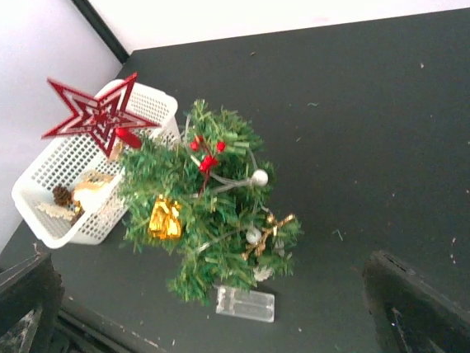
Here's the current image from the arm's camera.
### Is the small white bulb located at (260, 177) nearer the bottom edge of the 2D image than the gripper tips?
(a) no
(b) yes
a

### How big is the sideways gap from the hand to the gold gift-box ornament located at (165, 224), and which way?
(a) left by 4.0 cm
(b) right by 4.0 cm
a

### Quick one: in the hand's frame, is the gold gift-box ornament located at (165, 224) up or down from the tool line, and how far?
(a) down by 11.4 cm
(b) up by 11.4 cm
a

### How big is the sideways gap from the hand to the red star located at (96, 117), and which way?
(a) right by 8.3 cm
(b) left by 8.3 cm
b

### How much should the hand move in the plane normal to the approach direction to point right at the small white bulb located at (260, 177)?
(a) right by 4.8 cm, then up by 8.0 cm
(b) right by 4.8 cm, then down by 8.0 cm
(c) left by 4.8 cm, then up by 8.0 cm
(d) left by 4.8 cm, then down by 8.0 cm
b

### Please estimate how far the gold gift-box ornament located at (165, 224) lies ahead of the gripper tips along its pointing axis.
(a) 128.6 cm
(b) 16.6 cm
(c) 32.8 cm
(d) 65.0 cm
b

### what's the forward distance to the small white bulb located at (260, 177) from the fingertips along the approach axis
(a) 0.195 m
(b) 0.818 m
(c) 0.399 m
a

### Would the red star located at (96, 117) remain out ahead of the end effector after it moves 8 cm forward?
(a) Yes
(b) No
a

